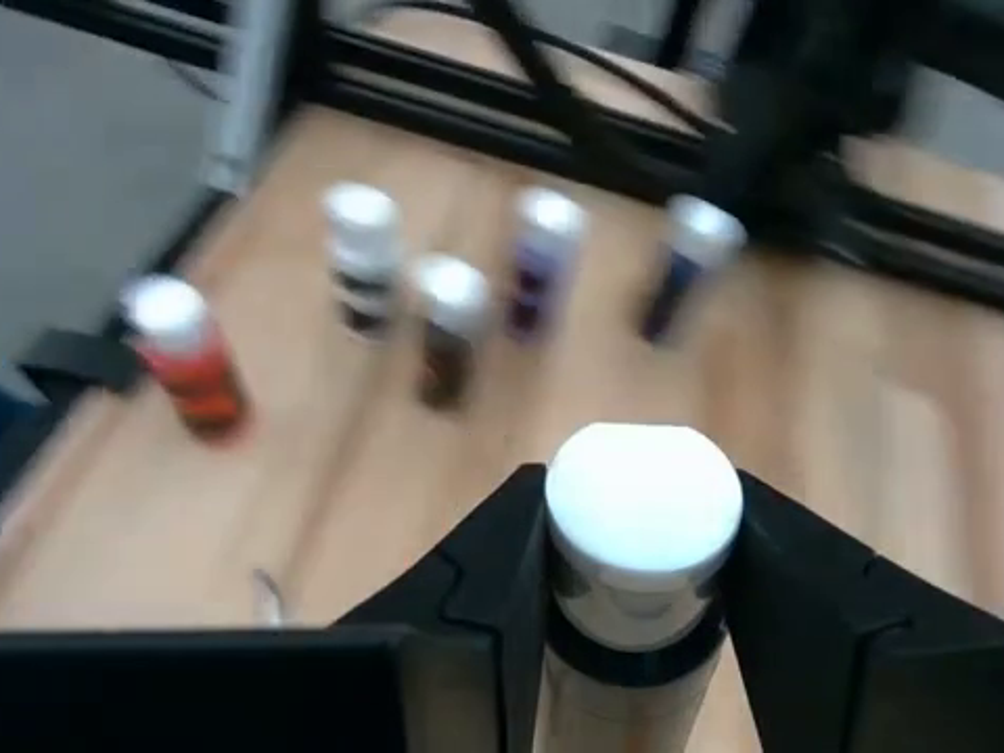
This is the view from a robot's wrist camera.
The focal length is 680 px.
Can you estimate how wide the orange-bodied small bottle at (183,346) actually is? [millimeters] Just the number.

34

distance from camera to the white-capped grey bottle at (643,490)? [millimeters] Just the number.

89

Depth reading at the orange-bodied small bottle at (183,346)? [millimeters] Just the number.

288

